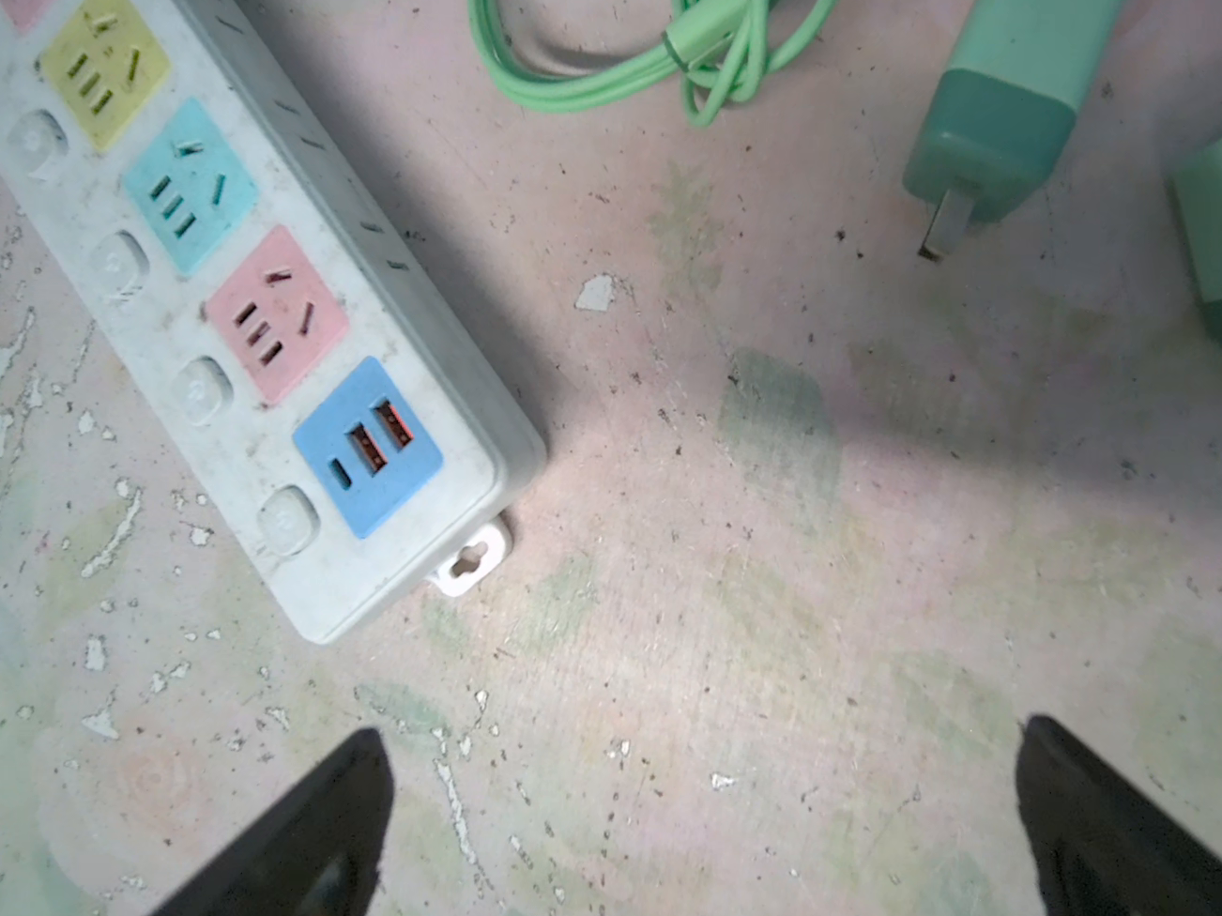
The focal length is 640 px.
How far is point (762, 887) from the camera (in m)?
0.185
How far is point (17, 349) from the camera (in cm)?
22.6
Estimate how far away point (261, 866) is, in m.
0.067
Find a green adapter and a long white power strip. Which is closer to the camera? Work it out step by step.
Green adapter: pixel (1014, 87), depth ≈ 12.3 cm
Long white power strip: pixel (357, 439), depth ≈ 16.8 cm
Compare the depths: 12.3 < 16.8
Closer to the camera: green adapter
